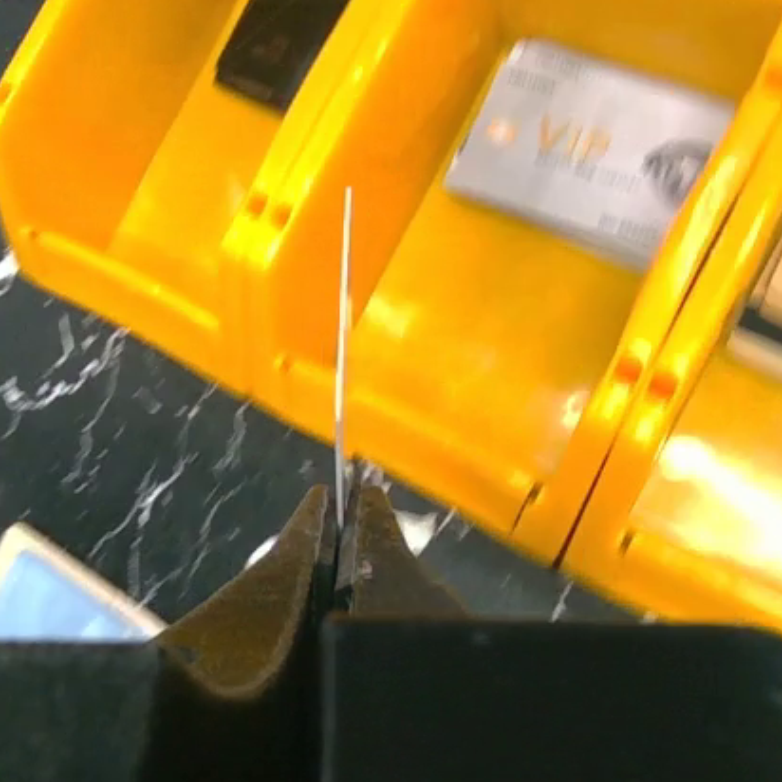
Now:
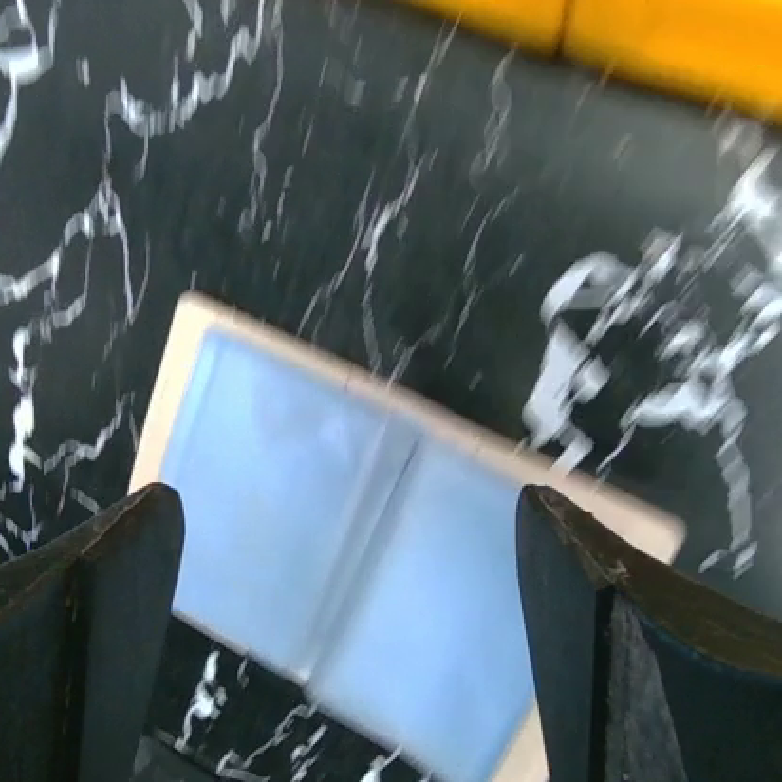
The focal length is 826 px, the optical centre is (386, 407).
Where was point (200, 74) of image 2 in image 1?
[63, 382]
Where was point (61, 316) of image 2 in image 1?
out of view
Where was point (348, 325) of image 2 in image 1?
[121, 560]
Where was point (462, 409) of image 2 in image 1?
hidden
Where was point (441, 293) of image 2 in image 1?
[185, 546]
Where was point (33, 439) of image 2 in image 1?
out of view
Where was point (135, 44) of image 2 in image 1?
[26, 355]
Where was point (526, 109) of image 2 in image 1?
[254, 434]
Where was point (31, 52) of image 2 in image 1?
out of view
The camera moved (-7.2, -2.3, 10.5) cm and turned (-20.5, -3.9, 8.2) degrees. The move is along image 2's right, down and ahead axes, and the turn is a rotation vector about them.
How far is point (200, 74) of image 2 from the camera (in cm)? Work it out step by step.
Same point in image 1: (63, 382)
Lens distortion: small
With the camera's turn undone = (63, 382) rotated by (20.5, 3.9, -8.2) degrees = (85, 122)
Parallax in x = 85 - 200 = -115 px
Pixels from centre = 85 - 386 = -301 px
Depth = (focal length * move right - pixels from centre * move ahead) / parallax = (826 * (-7.2) - (-301) * 10.5) / (-115) = (-5947.2 - (-3160.5)) / (-115) = -2786.7 / (-115) = 24.2 cm
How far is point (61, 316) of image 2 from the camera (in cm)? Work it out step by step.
Same point in image 1: out of view, so can't triangulate
Depth by eye ~ 27.1 cm
